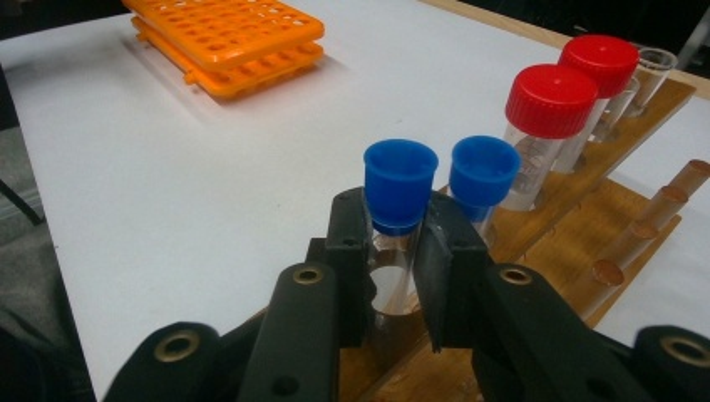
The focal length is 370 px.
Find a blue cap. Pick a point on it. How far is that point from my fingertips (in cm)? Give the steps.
Where the fingertips would meet: at (383, 221), depth ≈ 11.2 cm
Blue cap: at (401, 161), depth ≈ 8.4 cm
Ahead = object depth - fingertip depth = 8.4 - 11.2 = -2.8 cm
Right of the fingertips ≈ 0.2 cm
Down from the fingertips ≈ -1.6 cm
Straight-line distance = √(ahead² + right² + down²) = √((-2.8)² + 0.2² + (-1.6)²) = 3.2 cm
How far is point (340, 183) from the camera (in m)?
0.261
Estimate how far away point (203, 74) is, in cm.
32.7
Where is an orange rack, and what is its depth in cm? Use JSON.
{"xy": [238, 44], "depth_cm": 31.8}
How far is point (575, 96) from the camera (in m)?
0.091
